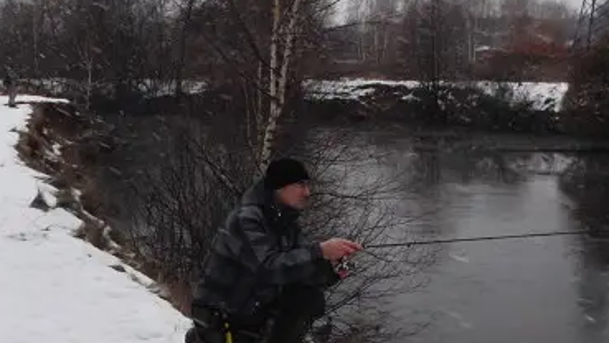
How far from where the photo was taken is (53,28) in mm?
56782

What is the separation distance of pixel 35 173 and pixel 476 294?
7.53 meters

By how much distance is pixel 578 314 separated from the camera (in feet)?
39.2

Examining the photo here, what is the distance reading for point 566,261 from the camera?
15.2 meters

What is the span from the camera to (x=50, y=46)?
56.2m

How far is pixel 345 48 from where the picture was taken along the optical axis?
39.1 ft

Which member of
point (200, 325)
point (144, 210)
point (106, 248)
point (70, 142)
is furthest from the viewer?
point (70, 142)

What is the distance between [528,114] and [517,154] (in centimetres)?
828

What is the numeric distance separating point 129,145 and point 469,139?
15964 millimetres

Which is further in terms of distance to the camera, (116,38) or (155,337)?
(116,38)

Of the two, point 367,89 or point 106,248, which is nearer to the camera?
point 106,248

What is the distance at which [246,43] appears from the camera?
37.9 ft

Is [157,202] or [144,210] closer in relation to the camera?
[157,202]

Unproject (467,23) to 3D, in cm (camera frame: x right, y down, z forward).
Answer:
(1527, -1370, 7799)

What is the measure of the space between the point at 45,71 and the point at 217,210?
157 feet

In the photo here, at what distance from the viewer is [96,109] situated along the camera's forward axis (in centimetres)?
4402

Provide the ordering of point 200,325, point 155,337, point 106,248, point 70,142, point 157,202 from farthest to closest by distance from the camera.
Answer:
point 70,142
point 157,202
point 106,248
point 155,337
point 200,325

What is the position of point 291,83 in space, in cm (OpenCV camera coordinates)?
(-19, -125, 1185)

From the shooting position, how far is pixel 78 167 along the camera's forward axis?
19.4 m

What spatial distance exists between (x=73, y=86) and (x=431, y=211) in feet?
104

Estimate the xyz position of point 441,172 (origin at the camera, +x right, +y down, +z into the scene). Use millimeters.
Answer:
(4495, 48, 26943)

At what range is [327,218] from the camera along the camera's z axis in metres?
11.4

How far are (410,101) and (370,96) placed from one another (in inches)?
88.8
